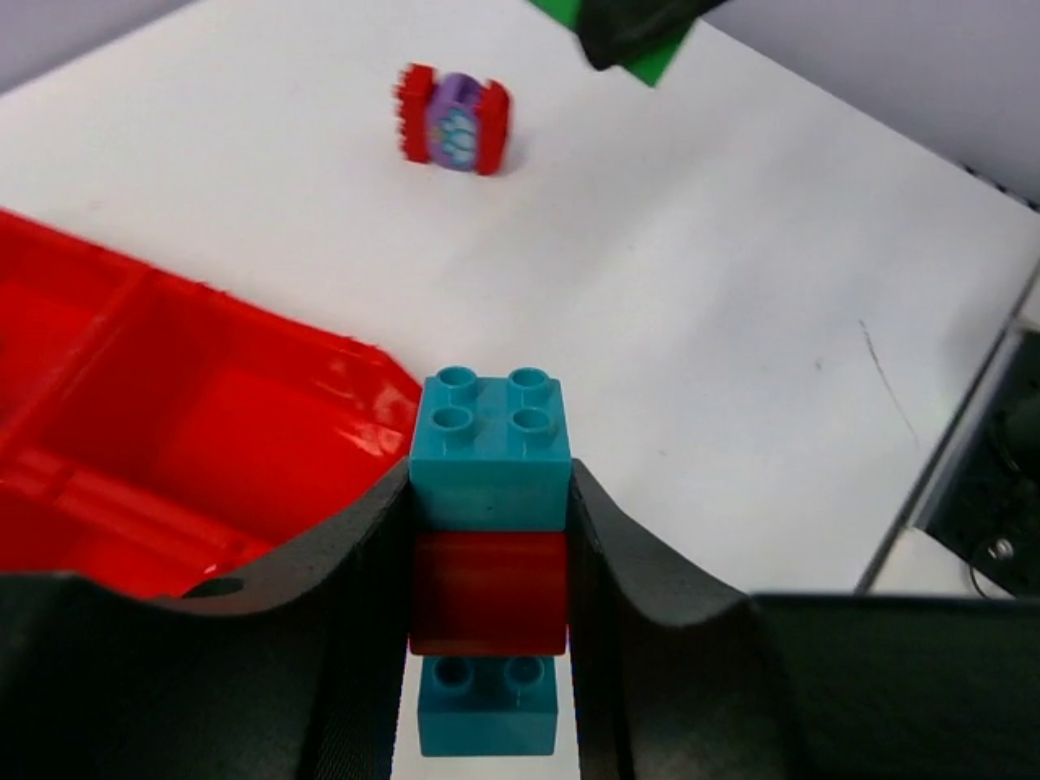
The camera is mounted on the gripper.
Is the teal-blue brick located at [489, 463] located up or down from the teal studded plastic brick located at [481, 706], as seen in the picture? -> up
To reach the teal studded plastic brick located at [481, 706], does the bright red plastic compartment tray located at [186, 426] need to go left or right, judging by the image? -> right
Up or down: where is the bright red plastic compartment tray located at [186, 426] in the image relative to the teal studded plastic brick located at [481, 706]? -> up
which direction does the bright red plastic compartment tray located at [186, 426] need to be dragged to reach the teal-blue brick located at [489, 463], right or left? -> right
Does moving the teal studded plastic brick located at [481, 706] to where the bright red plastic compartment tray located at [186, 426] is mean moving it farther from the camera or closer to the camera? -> farther
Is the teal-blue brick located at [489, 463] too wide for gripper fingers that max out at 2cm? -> yes
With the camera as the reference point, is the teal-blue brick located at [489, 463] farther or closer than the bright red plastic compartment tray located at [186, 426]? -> closer
